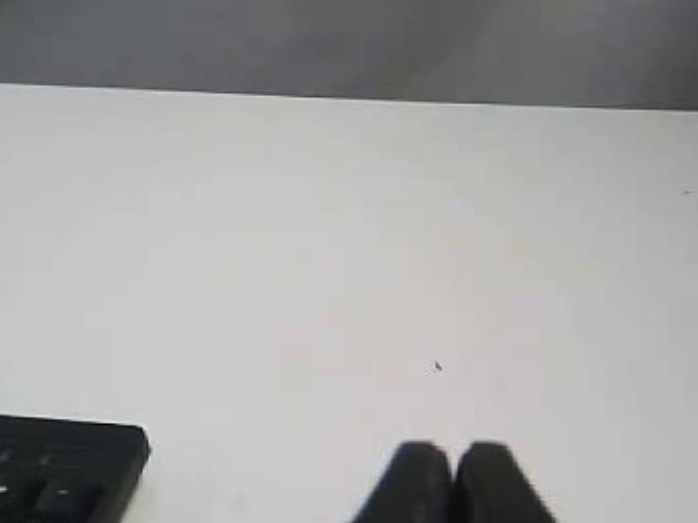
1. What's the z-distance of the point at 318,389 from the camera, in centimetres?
It's roughly 43.0 cm from the lens.
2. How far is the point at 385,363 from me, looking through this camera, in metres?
About 0.446 m.
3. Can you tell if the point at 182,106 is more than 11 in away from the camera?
yep
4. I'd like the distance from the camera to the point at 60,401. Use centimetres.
About 42.5 cm from the camera.
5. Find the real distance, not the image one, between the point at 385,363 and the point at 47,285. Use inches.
About 6.8 in apart.
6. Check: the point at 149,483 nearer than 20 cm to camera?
nope
